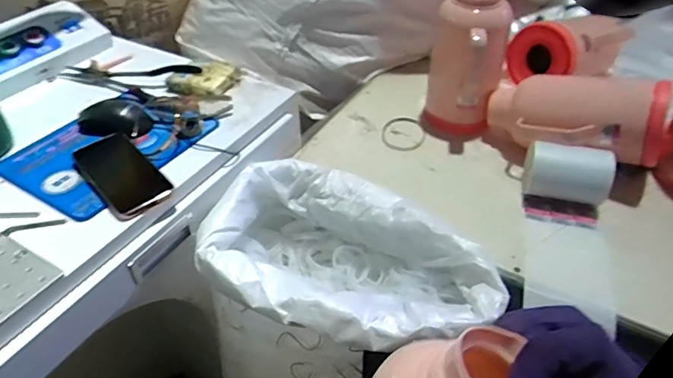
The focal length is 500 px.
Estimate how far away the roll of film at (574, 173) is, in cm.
80.5
